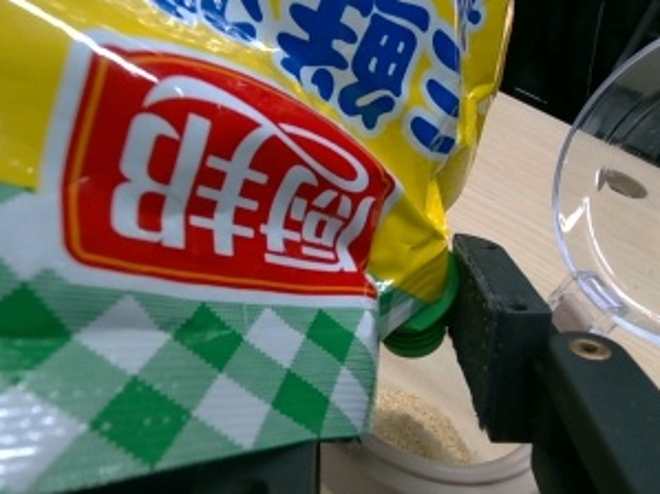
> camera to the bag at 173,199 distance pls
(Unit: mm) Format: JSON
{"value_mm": 55}
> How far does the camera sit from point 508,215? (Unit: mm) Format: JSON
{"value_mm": 358}
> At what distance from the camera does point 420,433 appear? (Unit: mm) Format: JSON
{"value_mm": 171}
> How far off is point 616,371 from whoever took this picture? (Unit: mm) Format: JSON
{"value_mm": 67}
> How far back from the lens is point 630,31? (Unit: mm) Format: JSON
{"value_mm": 1462}
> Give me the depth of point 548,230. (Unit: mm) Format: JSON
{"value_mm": 351}
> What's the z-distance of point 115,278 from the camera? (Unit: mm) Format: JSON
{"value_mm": 51}
